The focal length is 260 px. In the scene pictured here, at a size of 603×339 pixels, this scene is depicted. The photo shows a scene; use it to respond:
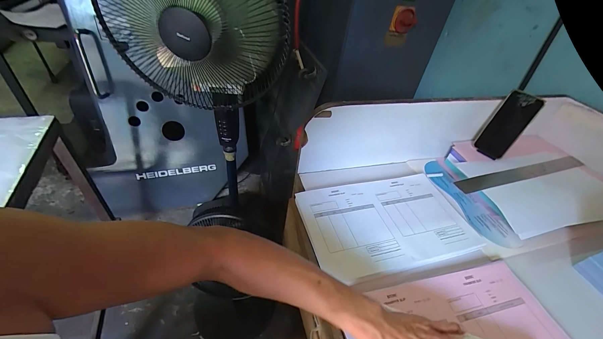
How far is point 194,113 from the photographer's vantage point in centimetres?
126.2

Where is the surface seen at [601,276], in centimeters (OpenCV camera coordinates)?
(58.3, 20.8, 51.5)

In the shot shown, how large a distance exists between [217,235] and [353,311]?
0.207 m

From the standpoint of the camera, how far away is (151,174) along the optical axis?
142.8 centimetres

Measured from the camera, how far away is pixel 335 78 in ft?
3.873

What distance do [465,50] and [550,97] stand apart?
0.422 meters

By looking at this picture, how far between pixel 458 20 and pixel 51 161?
1612 millimetres

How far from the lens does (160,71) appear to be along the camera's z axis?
27.33 inches

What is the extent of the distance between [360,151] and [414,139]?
0.503 ft

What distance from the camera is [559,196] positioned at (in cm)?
65.4

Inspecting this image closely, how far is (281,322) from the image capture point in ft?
3.731

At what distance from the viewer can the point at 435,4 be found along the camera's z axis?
41.45 inches

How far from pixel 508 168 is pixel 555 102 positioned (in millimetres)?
309

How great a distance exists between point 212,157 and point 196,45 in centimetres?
94.7

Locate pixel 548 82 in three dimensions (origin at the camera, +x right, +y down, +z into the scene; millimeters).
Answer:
(854, -301, 916)

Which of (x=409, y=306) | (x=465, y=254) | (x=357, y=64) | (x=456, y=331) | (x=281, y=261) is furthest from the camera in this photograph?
(x=357, y=64)

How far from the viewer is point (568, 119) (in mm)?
801

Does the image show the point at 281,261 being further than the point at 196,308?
No

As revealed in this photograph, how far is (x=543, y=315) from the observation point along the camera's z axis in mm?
465

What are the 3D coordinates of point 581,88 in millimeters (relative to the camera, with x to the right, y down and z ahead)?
(915, -265, 868)

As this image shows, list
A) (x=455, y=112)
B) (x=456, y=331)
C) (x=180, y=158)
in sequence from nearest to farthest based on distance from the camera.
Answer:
(x=456, y=331) < (x=455, y=112) < (x=180, y=158)

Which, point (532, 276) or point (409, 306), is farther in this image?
point (532, 276)

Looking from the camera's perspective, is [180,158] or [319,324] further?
[180,158]
